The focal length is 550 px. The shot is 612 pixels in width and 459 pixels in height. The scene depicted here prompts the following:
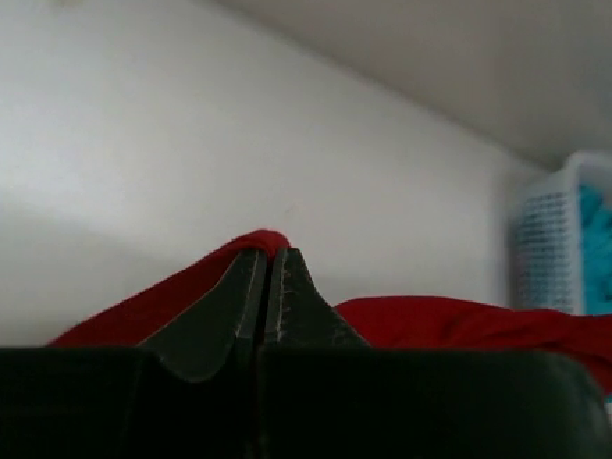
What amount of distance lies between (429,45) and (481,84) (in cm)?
9.6

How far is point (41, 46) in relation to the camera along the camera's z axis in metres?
0.39

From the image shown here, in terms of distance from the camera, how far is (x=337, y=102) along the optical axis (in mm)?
557

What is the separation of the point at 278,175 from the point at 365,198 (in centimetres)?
10.7

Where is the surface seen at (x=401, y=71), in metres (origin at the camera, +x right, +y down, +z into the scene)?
(0.102, -0.170, 0.581)

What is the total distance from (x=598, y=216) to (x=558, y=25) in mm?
326

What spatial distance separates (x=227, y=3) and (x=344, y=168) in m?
0.20

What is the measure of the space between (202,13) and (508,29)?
0.28m

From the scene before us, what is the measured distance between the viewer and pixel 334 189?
548 millimetres

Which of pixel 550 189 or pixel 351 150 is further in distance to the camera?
pixel 550 189

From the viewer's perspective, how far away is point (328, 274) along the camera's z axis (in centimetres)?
53.8

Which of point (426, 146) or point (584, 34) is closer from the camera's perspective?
point (584, 34)

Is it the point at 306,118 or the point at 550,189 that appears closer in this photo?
the point at 306,118

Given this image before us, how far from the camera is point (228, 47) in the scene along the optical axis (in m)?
0.49

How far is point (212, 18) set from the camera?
0.48 metres

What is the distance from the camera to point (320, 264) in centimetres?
53.2

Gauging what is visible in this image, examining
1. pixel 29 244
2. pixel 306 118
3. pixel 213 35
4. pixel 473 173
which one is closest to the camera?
pixel 29 244

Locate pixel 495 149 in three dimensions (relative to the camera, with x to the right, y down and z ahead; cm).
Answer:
(24.6, -10.4, 70.7)

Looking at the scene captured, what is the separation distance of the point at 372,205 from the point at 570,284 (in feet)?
0.89

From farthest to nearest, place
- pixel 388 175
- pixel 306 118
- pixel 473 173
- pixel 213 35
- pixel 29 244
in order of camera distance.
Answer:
pixel 473 173
pixel 388 175
pixel 306 118
pixel 213 35
pixel 29 244

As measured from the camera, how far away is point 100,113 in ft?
1.37

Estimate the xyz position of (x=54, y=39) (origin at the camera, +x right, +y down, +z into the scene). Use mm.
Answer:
(-190, -143, 398)

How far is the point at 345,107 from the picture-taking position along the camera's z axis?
0.56m
